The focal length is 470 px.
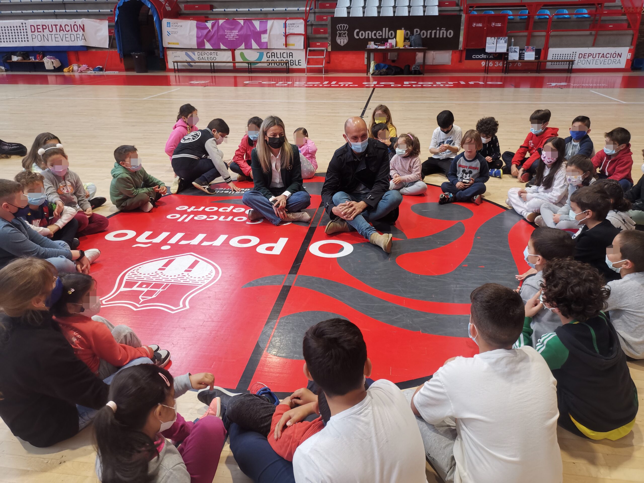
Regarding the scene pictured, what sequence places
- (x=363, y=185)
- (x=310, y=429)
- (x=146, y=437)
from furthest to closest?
(x=363, y=185)
(x=310, y=429)
(x=146, y=437)

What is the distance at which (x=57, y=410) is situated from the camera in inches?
85.9

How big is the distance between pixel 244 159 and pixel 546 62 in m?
15.7

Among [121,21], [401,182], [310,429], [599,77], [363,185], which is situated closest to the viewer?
[310,429]

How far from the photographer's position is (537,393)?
5.50 feet

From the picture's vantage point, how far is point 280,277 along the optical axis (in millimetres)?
3781

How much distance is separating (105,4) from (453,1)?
14757mm

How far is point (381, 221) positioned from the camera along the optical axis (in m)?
4.75

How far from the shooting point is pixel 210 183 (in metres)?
6.10

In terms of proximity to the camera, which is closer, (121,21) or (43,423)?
(43,423)

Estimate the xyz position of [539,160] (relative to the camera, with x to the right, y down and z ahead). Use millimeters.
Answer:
(2356, -880, 5062)

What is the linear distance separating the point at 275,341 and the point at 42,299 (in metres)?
1.38

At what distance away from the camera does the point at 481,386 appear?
171 centimetres

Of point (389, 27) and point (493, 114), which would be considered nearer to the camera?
point (493, 114)

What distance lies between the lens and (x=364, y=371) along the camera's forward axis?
1.64 meters

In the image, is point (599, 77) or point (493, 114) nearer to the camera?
point (493, 114)

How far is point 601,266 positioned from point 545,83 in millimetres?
13089

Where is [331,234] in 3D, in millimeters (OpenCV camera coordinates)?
(96, -67, 4531)

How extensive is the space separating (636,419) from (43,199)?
432cm

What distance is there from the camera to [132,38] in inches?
770

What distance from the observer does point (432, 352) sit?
9.46 ft

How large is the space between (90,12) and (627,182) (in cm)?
2239

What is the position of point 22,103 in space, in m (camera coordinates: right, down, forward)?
(-7.59, -3.49, 11.84)
